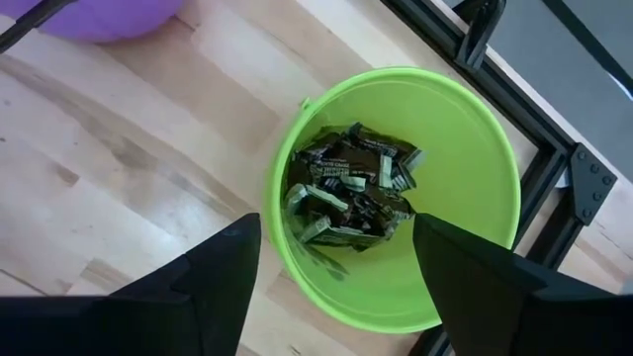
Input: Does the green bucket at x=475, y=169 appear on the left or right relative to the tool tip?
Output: right
